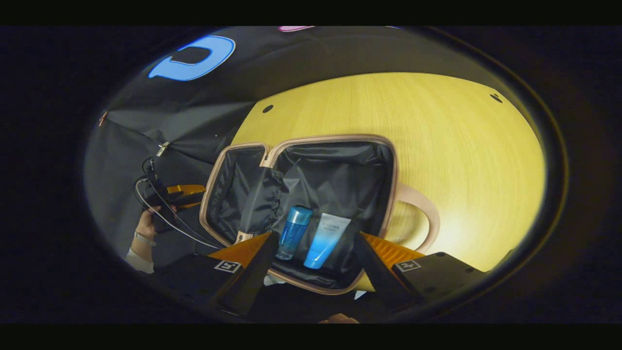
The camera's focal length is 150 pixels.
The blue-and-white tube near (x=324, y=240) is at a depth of 9.8in.
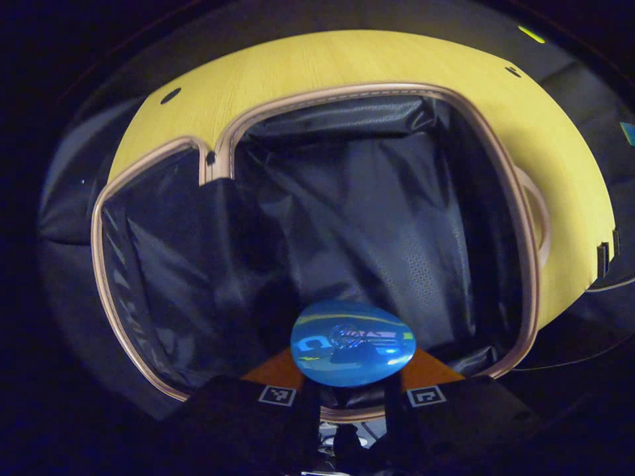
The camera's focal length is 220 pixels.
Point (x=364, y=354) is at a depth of 3.2in.
